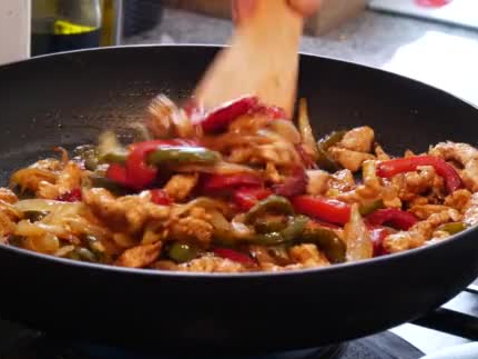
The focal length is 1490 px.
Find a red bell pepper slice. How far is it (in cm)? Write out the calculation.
Position in the image: (418, 162)
Edges: (379, 162), (458, 175)
Size in pixels = √((458 − 379)² + (175 − 162)²) = 80 px
True size ≈ 4.0 cm
Distance = focal length × true size / size in pixels = 1490 × 4.0 / 80 = 74.5 cm
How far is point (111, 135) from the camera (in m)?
0.788
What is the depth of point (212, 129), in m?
0.735
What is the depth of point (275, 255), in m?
0.669
